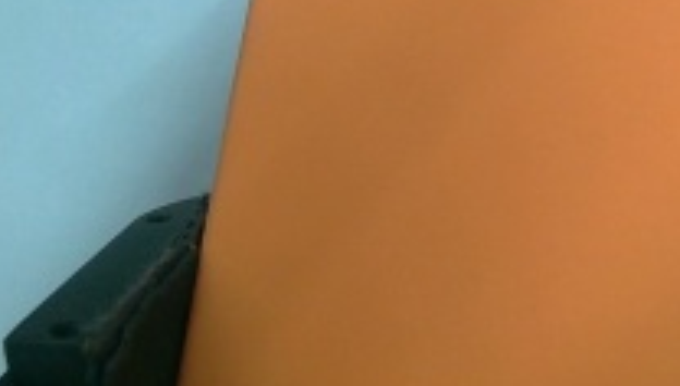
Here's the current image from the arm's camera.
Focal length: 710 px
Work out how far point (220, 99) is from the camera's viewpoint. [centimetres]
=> approx. 17.3 centimetres
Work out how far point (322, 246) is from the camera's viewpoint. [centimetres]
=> approx. 7.3 centimetres
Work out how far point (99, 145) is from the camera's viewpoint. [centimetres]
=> approx. 17.3 centimetres
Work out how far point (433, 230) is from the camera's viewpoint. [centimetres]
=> approx. 7.2 centimetres
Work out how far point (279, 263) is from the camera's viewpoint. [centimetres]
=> approx. 7.3 centimetres
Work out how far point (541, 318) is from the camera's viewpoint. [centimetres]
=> approx. 6.7 centimetres
